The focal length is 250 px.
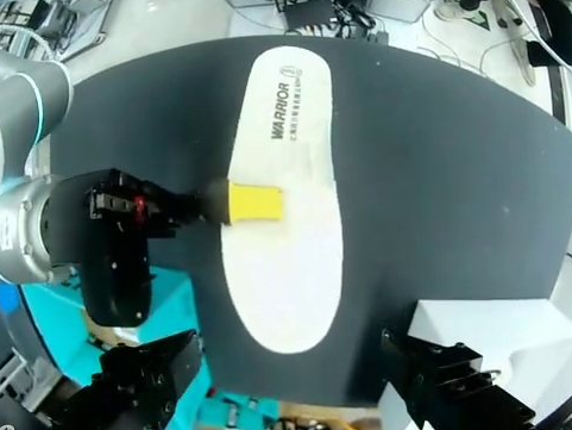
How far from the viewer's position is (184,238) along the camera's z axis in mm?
378

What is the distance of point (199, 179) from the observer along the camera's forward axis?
0.354 m

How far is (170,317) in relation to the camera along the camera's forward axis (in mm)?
319

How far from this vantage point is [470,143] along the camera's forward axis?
0.289 meters

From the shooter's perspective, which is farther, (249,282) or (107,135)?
(107,135)

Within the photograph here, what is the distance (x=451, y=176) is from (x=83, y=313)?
2.807 feet

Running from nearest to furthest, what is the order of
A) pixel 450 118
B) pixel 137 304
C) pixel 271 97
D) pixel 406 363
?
pixel 406 363
pixel 137 304
pixel 271 97
pixel 450 118

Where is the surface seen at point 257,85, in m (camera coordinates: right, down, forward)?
(-0.022, -0.102, 0.178)

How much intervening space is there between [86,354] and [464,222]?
0.876 meters

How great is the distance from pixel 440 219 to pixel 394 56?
24.6 centimetres

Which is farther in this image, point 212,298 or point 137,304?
point 212,298

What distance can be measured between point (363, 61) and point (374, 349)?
463mm

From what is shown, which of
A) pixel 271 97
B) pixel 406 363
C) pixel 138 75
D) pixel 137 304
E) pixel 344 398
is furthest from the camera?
pixel 344 398

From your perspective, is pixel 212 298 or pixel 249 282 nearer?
pixel 249 282

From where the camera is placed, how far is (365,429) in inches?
51.38

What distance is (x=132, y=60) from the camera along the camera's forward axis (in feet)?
1.055

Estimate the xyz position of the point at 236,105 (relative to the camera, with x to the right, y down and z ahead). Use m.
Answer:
(-0.069, -0.154, 0.324)

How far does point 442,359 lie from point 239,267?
136mm

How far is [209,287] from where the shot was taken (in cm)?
39.2

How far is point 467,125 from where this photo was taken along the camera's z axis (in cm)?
28.4

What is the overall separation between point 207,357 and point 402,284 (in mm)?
397

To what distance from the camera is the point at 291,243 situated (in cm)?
17.1

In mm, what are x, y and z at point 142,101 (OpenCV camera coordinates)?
(-235, -195, 337)
